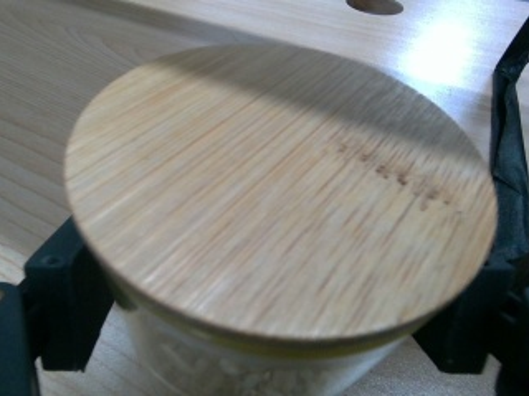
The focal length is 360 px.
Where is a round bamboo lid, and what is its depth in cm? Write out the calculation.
Pixel: (280, 185)
Edges: (65, 174), (494, 213)
Apparent span = sqrt((494 - 65)^2 + (213 - 174)^2) = 431 px
Actual span ≈ 5.7 cm
Depth = focal length * actual span / apparent span = 360 * 5.7 / 431 = 4.8 cm
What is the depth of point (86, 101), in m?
0.205
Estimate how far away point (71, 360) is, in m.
0.068
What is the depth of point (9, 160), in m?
0.172
